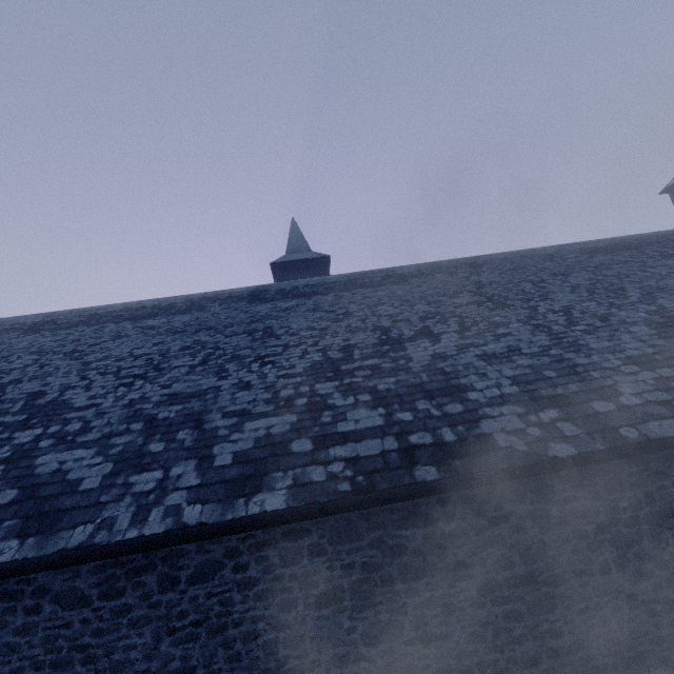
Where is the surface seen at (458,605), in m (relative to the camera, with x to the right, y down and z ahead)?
(1.60, 3.53, 4.43)

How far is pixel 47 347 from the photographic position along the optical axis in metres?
9.67

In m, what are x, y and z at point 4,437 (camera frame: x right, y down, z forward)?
(-6.14, 1.86, 6.23)

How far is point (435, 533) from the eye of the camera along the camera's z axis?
463 centimetres

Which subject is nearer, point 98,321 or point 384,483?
point 384,483

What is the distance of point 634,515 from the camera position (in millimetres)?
4820

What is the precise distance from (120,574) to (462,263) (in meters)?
12.6

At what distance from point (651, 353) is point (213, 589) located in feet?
28.7

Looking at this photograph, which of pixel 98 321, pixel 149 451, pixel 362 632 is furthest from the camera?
pixel 98 321

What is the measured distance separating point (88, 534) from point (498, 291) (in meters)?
10.7

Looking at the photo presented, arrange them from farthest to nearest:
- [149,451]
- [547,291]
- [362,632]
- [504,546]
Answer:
[547,291] > [149,451] > [504,546] > [362,632]

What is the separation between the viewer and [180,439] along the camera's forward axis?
5832 mm

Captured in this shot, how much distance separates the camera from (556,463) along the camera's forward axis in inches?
187

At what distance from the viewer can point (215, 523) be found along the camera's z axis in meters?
4.36

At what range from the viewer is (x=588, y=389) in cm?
600

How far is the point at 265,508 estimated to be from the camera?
4496mm

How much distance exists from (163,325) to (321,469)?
25.7 feet

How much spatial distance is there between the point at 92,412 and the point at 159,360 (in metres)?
1.99

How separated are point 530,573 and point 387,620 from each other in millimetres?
2039

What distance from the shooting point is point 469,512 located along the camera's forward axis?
4.72 metres

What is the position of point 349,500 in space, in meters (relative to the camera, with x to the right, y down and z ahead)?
(0.16, 2.18, 4.50)

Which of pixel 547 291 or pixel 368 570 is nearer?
pixel 368 570

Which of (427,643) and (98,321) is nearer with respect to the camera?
(427,643)
